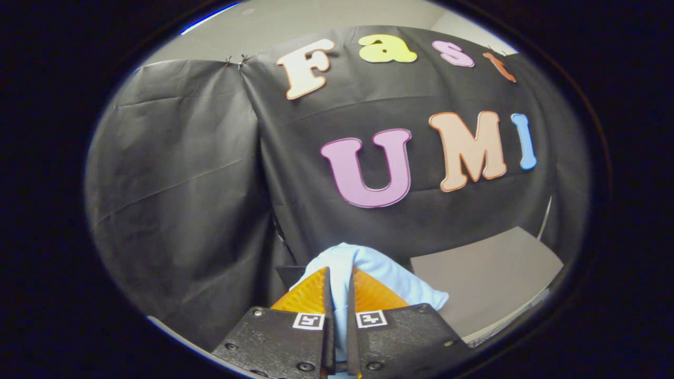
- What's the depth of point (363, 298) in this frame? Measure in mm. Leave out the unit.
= 88
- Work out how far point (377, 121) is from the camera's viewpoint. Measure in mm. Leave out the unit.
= 509
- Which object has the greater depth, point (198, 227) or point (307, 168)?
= point (307, 168)
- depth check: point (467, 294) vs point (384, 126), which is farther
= point (384, 126)
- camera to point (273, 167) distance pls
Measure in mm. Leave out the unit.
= 608
